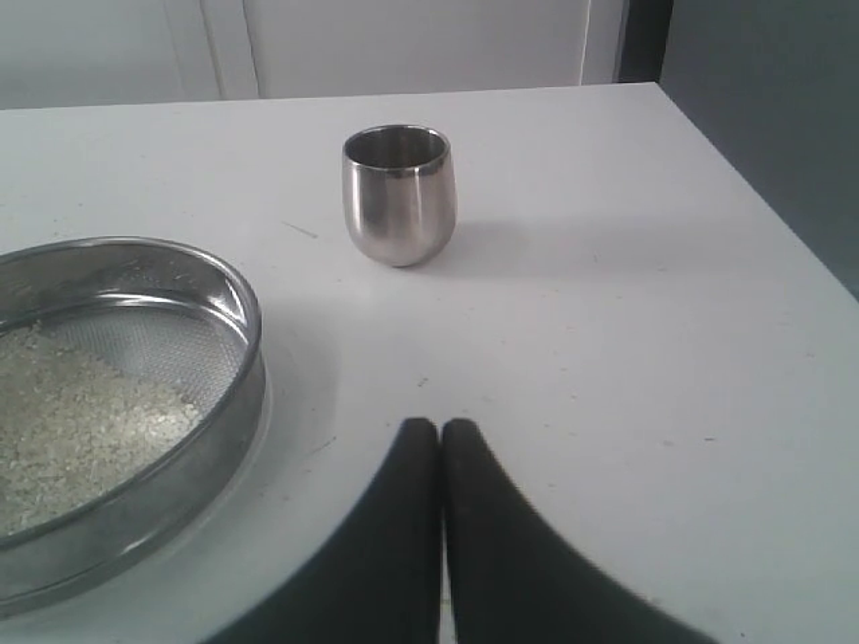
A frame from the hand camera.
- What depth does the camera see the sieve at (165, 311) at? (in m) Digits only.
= 0.401
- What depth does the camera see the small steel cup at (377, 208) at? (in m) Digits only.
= 0.403
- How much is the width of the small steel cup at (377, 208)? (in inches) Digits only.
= 2.8
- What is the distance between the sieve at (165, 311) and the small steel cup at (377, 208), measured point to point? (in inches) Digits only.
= 5.6
